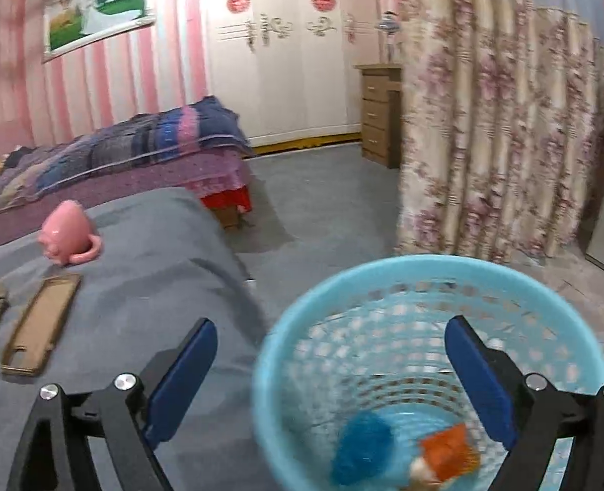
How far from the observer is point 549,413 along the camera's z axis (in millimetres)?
48

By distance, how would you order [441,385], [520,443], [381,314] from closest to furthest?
[520,443] → [381,314] → [441,385]

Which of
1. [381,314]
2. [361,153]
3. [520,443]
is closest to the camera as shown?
[520,443]

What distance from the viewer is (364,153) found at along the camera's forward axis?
92.39 inches

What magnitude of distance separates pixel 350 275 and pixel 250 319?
121mm

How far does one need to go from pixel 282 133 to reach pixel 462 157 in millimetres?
2147

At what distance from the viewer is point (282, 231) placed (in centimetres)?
141.9

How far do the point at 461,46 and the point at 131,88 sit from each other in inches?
120.78

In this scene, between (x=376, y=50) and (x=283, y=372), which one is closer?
(x=283, y=372)

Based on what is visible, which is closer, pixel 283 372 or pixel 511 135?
pixel 283 372

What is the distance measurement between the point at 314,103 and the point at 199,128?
1680 millimetres

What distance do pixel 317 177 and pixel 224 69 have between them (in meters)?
1.258

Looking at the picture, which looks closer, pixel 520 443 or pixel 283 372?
pixel 520 443

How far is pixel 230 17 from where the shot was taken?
1.963m

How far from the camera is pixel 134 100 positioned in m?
2.526

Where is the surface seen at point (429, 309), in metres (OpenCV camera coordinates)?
(0.127, 0.066, 0.285)

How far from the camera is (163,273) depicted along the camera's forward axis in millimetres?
293

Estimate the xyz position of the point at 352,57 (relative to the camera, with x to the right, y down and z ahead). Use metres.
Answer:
(0.433, -1.723, 2.411)

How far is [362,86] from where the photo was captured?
6.685 feet

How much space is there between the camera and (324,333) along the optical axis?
251mm

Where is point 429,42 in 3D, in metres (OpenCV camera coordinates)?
(0.274, -0.451, 0.526)

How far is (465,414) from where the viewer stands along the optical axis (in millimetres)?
297

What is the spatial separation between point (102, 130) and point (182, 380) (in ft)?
8.896
